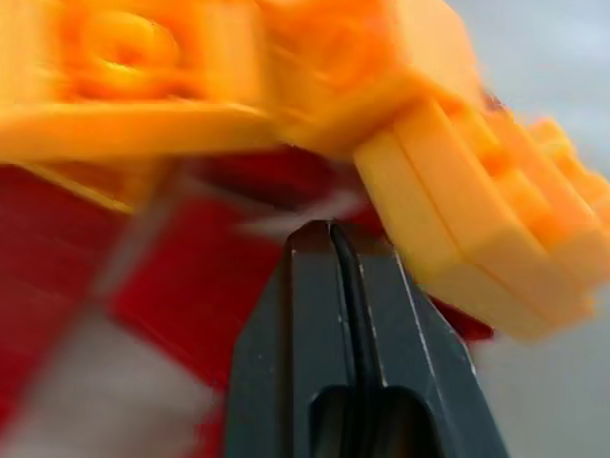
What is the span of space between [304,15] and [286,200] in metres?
0.039

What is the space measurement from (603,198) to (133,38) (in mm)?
100

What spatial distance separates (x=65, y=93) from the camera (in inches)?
3.07

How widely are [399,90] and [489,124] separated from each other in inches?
0.84

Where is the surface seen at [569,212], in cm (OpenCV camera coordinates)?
(4.7, -0.3, 8.7)

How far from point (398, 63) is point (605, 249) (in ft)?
0.168

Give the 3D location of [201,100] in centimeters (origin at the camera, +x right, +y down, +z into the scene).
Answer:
(-1.8, -2.2, 8.4)

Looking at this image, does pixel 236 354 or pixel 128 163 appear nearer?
pixel 236 354

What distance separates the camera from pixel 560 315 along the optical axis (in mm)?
100

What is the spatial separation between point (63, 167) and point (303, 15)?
0.055 m

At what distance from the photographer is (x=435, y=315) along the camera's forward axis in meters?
0.069

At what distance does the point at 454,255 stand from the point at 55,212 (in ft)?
0.236

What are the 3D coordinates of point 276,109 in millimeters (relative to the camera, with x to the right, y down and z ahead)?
(-5, -23, 92)

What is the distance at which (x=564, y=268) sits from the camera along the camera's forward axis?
0.090 m

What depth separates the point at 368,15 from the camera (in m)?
0.088

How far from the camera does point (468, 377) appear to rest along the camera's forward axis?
62 mm

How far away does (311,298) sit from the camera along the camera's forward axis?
0.067 meters

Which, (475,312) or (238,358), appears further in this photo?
(475,312)

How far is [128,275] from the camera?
96 millimetres

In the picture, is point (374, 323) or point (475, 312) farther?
point (475, 312)

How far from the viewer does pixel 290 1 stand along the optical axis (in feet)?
0.330
